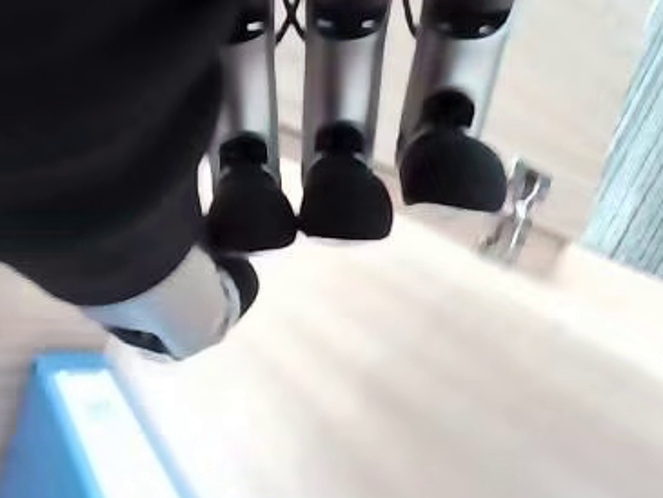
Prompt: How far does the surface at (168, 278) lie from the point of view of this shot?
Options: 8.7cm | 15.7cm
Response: 8.7cm

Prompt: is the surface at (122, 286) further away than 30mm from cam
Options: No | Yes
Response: Yes

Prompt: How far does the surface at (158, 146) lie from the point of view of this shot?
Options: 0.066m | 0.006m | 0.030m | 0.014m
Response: 0.066m

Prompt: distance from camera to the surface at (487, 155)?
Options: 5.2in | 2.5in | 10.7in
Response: 5.2in

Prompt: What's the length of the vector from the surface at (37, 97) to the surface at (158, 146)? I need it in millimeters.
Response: 15mm

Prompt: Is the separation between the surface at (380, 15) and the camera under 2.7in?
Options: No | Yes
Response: No

